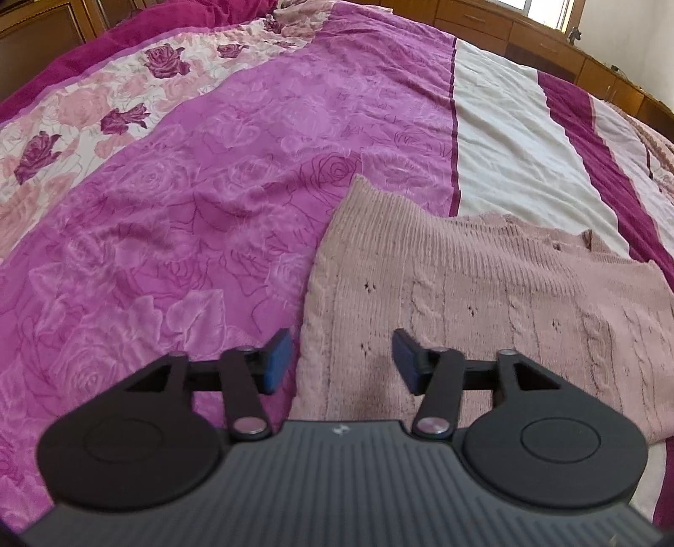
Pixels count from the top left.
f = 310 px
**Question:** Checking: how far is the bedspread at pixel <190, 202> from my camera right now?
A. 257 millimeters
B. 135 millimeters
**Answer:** A

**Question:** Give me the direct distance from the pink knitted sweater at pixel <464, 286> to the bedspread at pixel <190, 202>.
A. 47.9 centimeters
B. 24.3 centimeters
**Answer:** B

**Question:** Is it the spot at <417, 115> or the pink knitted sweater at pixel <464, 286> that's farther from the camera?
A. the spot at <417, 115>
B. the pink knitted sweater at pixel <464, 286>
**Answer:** A

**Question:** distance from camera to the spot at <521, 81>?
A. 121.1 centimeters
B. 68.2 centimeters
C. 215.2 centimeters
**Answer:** B

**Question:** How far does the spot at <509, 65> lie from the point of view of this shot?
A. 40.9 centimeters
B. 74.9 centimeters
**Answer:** B

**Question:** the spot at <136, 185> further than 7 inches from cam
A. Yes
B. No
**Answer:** A

